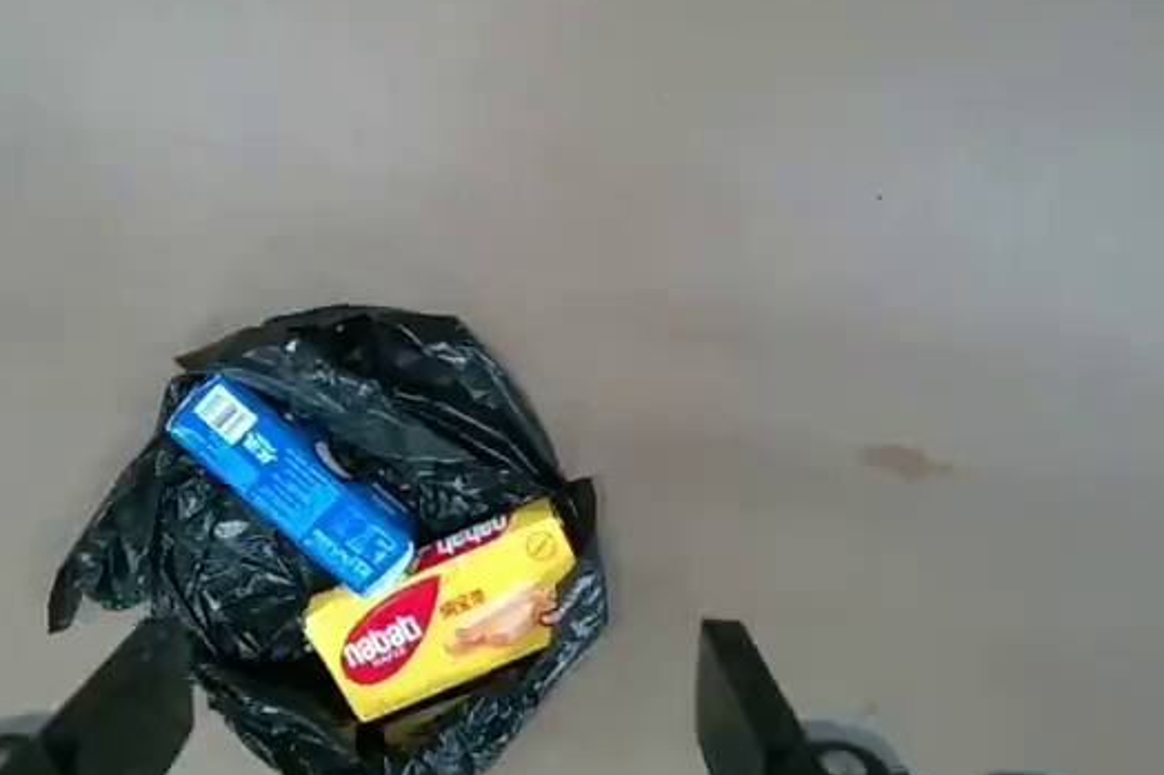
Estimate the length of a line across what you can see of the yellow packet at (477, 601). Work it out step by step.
True span ≈ 19.9 cm
Endpoints: (326, 667), (575, 559)
Span in the image = √((575 - 326)² + (667 - 559)²) = 271 px
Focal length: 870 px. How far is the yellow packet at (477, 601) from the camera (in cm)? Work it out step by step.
Distance from the camera = focal length · true span / span in the image = 870 · 19.9 / 271 = 63.9 cm
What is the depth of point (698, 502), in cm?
63.9
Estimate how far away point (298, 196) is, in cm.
59.8
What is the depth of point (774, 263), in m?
0.604
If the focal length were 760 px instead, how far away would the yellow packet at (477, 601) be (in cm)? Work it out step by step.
Distance from the camera = focal length · true span / span in the image = 760 · 19.9 / 271 = 55.8 cm
